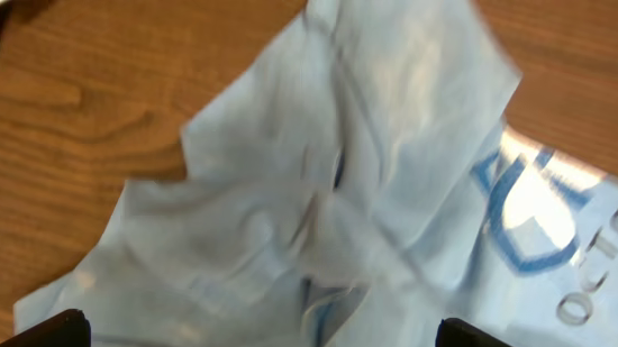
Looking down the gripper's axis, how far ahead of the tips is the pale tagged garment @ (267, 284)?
about 0.08 m
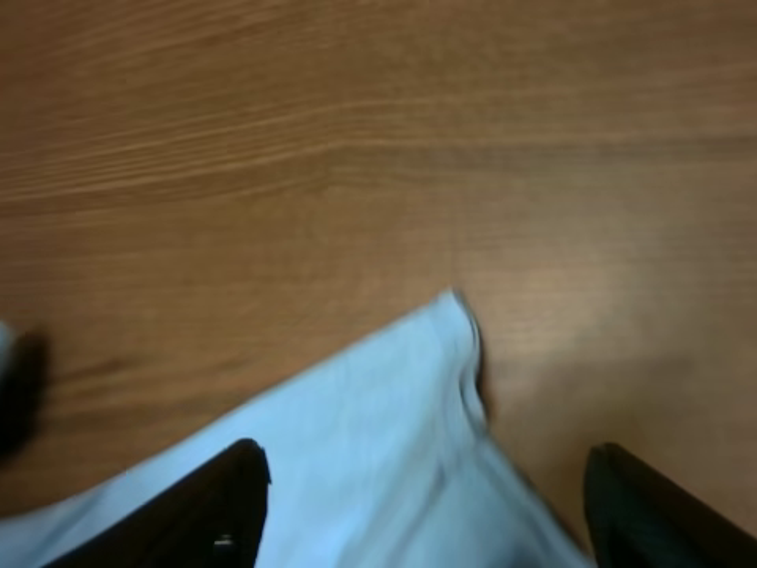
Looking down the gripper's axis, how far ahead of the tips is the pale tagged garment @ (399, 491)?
about 0.09 m
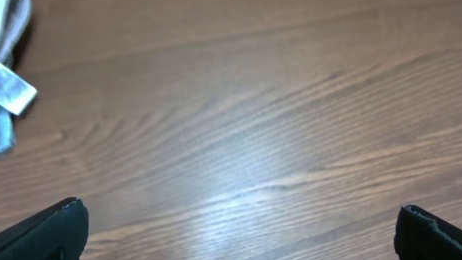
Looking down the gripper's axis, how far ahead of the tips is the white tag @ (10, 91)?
about 0.25 m
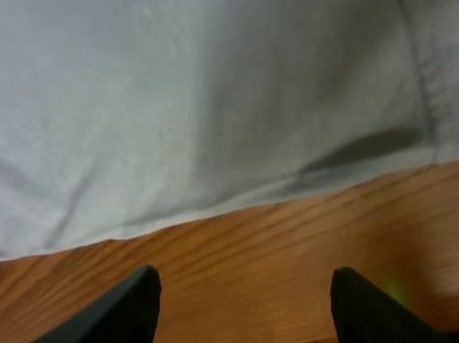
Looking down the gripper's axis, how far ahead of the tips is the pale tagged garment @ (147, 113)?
about 0.06 m
